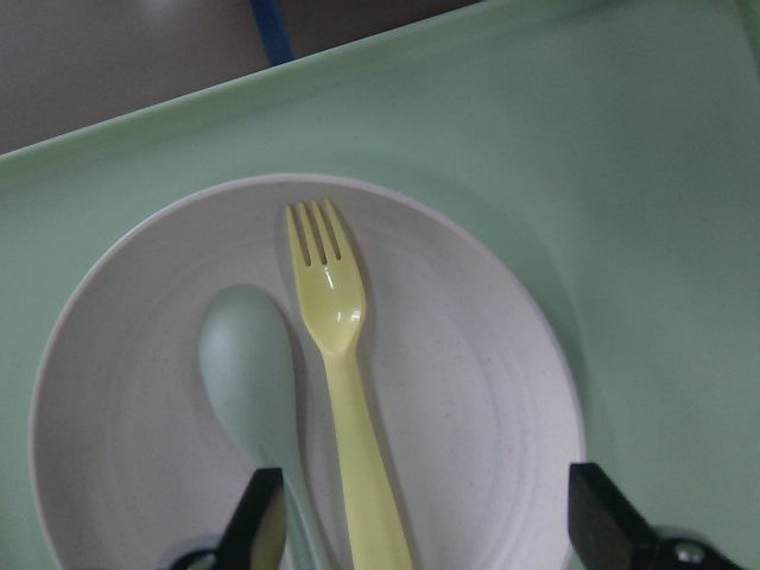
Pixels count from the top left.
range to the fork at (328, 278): 20 cm.
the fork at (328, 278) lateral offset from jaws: Left 3 cm.
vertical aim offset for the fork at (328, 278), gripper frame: Up 6 cm.
